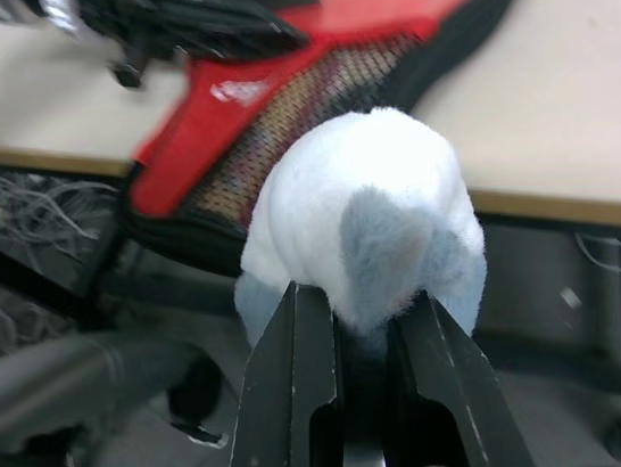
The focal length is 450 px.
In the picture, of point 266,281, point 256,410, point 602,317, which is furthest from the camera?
point 602,317

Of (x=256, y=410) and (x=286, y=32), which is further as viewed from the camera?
(x=286, y=32)

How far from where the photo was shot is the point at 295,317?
0.07 meters

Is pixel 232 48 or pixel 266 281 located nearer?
pixel 266 281

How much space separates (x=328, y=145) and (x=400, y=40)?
0.507ft

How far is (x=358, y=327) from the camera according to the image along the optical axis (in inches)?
2.81

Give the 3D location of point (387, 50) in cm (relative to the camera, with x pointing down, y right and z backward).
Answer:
(-8.6, 3.6, -21.2)

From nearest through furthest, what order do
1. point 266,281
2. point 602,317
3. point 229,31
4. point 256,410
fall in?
point 256,410, point 266,281, point 229,31, point 602,317

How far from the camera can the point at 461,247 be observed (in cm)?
7.7

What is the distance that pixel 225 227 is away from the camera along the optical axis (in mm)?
191

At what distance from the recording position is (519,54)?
206mm

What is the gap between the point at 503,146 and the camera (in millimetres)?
192

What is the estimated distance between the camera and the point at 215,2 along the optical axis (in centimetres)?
20.5

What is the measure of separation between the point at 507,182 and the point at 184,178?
14.3cm

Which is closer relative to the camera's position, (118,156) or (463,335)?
(463,335)

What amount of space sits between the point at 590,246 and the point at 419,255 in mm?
937

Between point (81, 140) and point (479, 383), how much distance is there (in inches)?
10.08

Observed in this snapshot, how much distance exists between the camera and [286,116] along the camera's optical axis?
207mm

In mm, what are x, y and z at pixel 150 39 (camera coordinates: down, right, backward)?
(-96, -79, -218)

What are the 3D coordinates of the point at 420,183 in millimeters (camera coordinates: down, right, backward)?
(-8, 18, -76)

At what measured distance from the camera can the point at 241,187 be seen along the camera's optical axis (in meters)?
0.20

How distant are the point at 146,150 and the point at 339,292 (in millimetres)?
177

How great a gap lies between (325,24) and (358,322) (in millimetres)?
195
